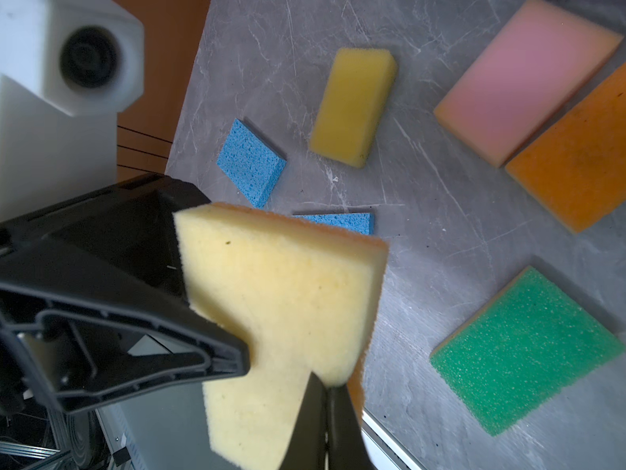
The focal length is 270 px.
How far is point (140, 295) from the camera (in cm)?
9.0
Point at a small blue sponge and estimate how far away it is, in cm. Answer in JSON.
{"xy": [252, 165], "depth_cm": 38.7}
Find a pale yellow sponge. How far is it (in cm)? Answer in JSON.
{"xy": [363, 73], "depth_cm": 28.3}
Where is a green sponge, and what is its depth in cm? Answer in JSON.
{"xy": [532, 343], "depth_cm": 20.4}
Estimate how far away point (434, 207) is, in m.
0.264
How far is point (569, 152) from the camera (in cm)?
19.5
